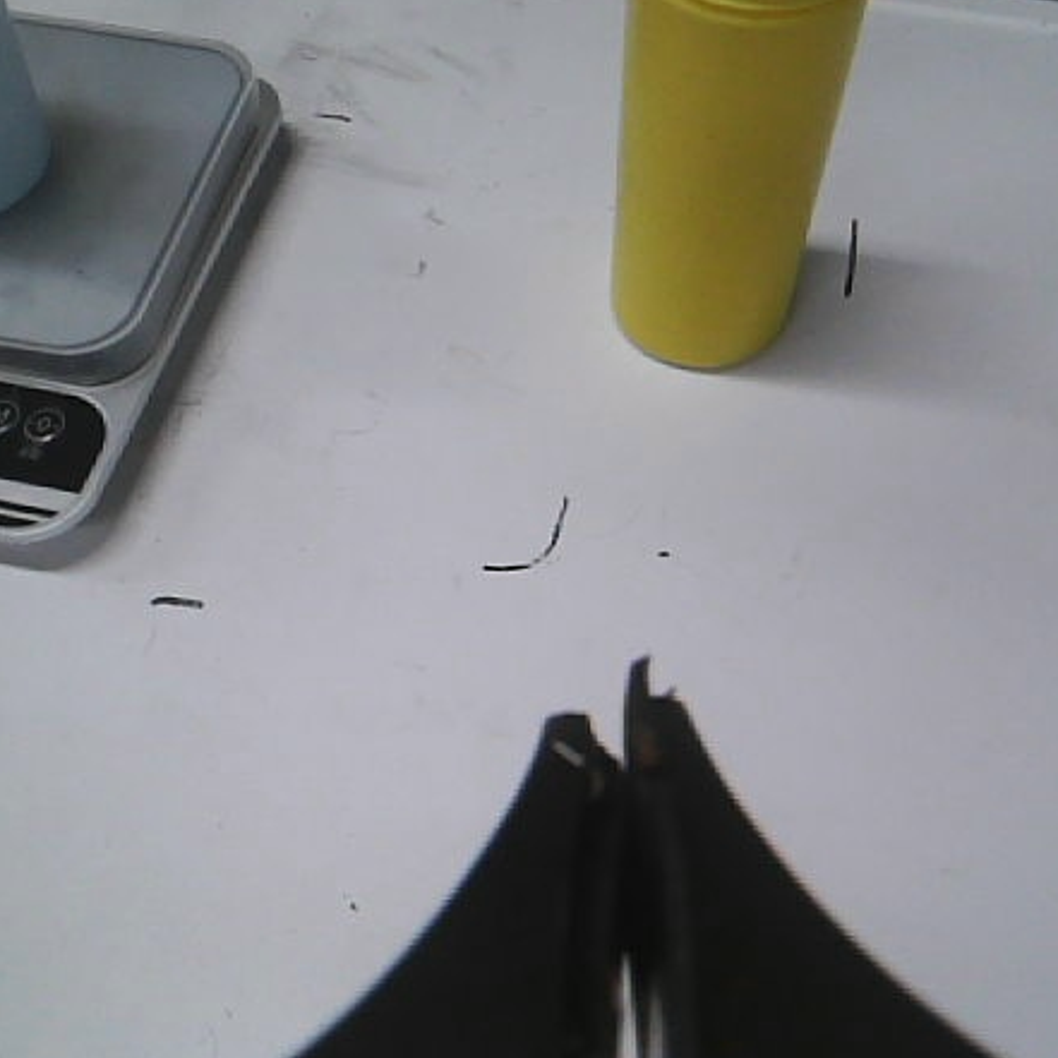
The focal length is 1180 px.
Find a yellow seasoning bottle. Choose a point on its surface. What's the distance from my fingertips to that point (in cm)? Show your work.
Where the fingertips would meet: pixel (627, 800), depth ≈ 11.7 cm
Yellow seasoning bottle: pixel (740, 13), depth ≈ 28.8 cm
Ahead = object depth - fingertip depth = 28.8 - 11.7 = 17.1 cm
Right of the fingertips ≈ 3.2 cm
Down from the fingertips ≈ -14.4 cm
Total distance = √(ahead² + right² + down²) = √(17.1² + 3.2² + (-14.4)²) = 22.6 cm
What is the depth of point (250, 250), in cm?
43.3
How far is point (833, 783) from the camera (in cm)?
33.7
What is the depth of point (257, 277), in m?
0.427
